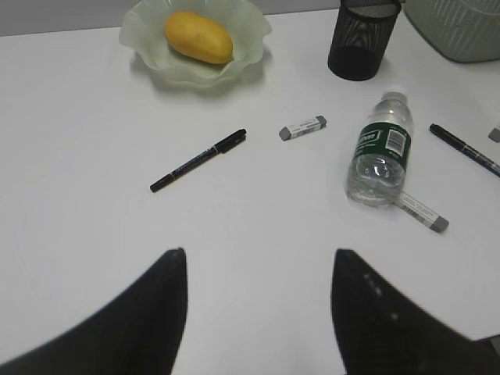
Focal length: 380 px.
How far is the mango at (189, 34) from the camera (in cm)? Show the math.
Actual size: about 11.0 cm
Opposite edges: (165, 24), (232, 52)
Size in pixels = sqrt((232 - 165)^2 + (52 - 24)^2) = 73 px
Depth = focal length * actual size / size in pixels = 380 * 11.0 / 73 = 57.3 cm
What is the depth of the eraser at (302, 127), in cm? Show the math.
Actual size: about 6.6 cm
Opposite edges: (280, 135), (326, 120)
Size in pixels = sqrt((326 - 280)^2 + (135 - 120)^2) = 48 px
Depth = focal length * actual size / size in pixels = 380 * 6.6 / 48 = 52.2 cm
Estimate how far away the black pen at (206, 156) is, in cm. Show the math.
Actual size: about 13.8 cm
Opposite edges: (151, 190), (245, 133)
Size in pixels = sqrt((245 - 151)^2 + (190 - 133)^2) = 110 px
Depth = focal length * actual size / size in pixels = 380 * 13.8 / 110 = 47.7 cm
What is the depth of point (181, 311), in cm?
11.1
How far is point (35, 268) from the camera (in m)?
0.379
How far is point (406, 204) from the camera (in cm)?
43.2
